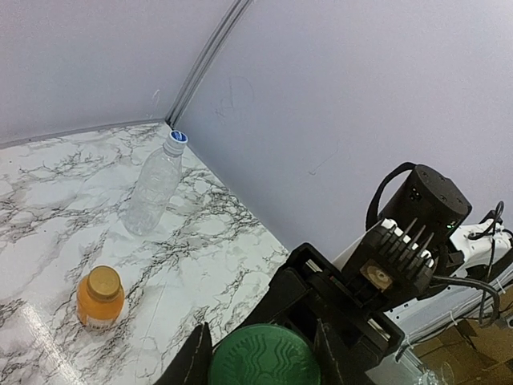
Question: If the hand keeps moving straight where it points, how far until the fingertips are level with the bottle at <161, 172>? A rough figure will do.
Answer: Approximately 30cm.

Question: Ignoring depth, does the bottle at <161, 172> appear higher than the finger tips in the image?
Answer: Yes.

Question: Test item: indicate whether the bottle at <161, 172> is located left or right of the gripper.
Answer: Left.

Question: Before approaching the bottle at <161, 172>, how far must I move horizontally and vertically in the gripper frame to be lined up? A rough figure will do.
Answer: 15cm left / 4cm down.

